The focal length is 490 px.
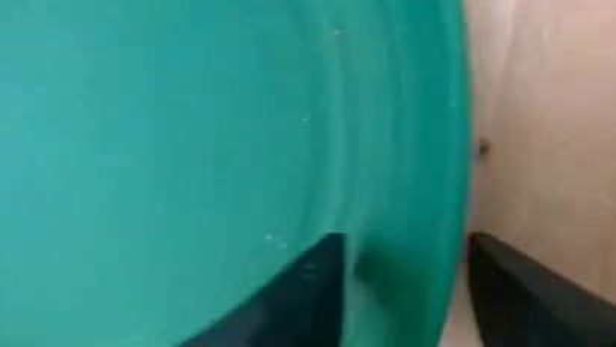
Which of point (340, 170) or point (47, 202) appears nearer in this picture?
point (340, 170)

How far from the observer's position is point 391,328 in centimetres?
11.1

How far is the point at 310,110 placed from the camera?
12.3 centimetres

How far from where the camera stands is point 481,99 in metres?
0.101

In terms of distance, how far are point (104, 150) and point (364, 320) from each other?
0.091 metres

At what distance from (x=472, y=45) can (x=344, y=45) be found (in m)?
0.031

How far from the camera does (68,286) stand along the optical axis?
158 mm

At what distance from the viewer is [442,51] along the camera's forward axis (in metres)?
0.103

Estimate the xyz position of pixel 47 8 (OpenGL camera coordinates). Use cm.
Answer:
(-7.7, 4.9, -15.4)

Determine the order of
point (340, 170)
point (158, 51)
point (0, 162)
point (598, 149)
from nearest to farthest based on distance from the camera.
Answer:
point (598, 149), point (340, 170), point (158, 51), point (0, 162)

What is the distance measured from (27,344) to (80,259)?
0.036 meters

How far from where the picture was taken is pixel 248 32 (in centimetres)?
12.9

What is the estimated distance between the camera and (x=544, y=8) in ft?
0.302

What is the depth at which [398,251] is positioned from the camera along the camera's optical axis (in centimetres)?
11.0

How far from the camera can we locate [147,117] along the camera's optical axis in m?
0.143

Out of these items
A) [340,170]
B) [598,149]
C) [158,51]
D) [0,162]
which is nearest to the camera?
[598,149]

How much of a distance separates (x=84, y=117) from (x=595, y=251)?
5.52 inches

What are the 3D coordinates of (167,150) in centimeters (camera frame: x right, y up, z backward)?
(-3.9, 0.6, -14.1)

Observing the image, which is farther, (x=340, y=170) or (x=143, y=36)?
(x=143, y=36)

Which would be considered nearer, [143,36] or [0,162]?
[143,36]

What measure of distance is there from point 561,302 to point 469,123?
0.046m

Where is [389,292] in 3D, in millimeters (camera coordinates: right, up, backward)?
(19, -28, -112)

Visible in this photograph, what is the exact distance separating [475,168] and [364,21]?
0.142ft
